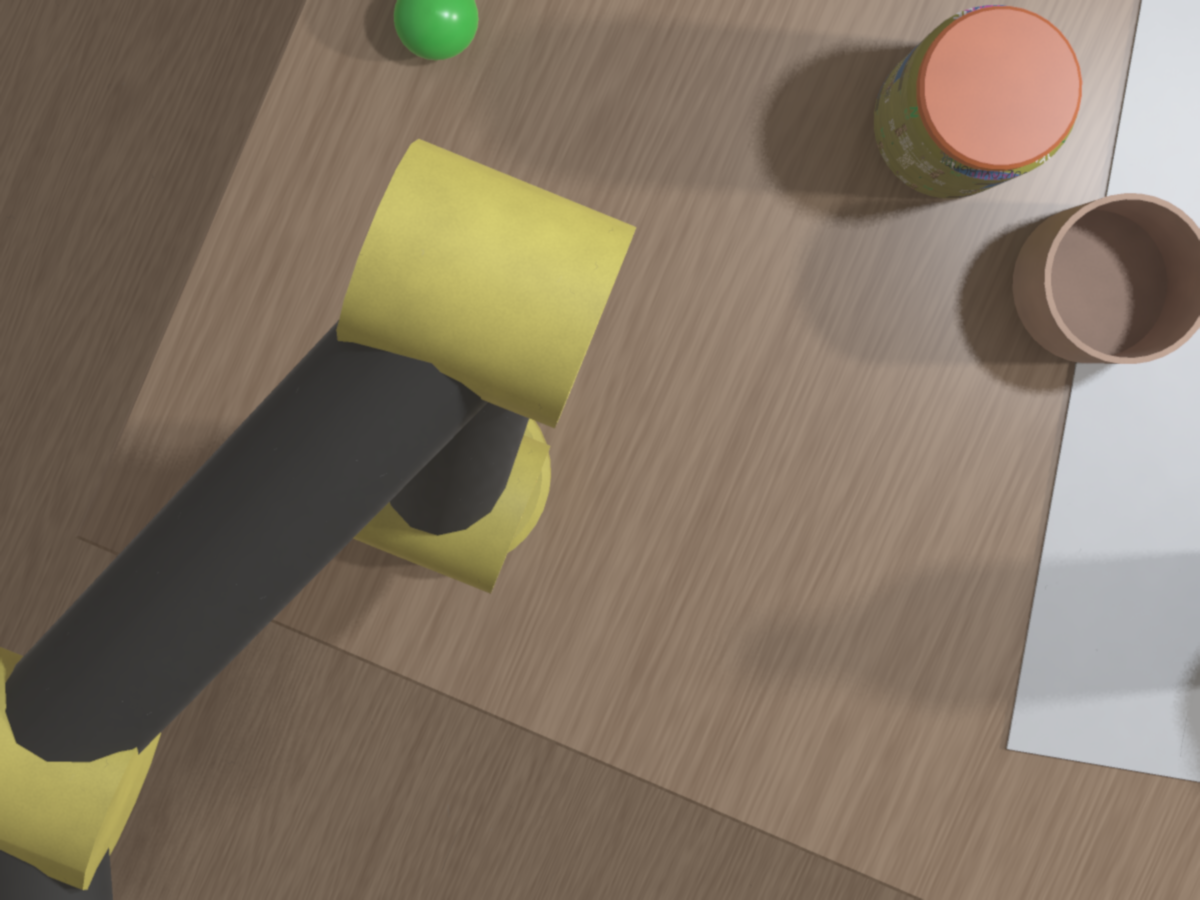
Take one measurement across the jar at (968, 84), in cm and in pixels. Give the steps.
True size ≈ 7.8 cm
Opposite edges: (939, 25), (1014, 177)
Size in pixels = √((1014 - 939)² + (177 - 25)²) = 169 px
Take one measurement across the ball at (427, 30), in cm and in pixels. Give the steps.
True size ≈ 4.0 cm
Opposite edges: (396, 30), (476, 30)
Size in pixels = 476 - 396 = 80 px
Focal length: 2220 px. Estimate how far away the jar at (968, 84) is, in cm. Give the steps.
Depth = focal length · true size / size in pixels = 2220 · 7.8 / 169 = 102.5 cm
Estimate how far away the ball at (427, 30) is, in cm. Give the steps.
Depth = focal length · true size / size in pixels = 2220 · 4.0 / 80 = 111.0 cm
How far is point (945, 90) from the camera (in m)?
1.003
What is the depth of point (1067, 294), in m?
1.147
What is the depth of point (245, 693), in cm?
190.1
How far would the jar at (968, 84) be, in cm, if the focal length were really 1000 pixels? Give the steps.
Depth = focal length · true size / size in pixels = 1000 · 7.8 / 169 = 46.2 cm
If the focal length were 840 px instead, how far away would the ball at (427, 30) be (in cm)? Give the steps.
Depth = focal length · true size / size in pixels = 840 · 4.0 / 80 = 42.0 cm
